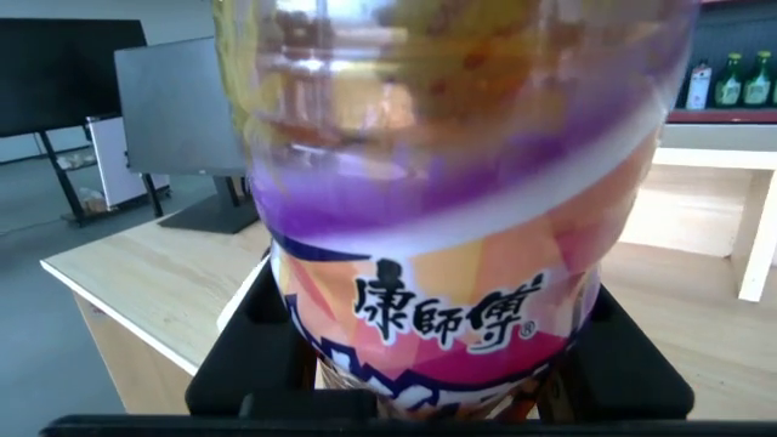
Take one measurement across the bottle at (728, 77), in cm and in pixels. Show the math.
Actual size ≈ 19.1 cm
Endpoints: (728, 55), (728, 106)
Size in the image = 106 - 55 = 51 px
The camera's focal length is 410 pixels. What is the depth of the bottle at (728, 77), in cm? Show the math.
Distance = focal length * actual size / size in the image = 410 * 19.1 / 51 = 153.5 cm
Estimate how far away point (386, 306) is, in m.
0.065
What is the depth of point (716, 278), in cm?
50.9
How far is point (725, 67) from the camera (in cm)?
150.6
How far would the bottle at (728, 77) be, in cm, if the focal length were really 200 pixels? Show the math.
Distance = focal length * actual size / size in the image = 200 * 19.1 / 51 = 74.9 cm
